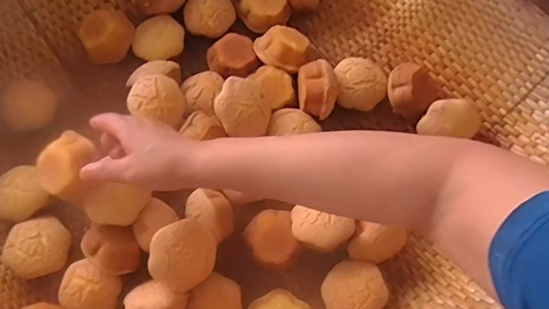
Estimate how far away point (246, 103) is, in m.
0.543
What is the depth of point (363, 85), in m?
0.599
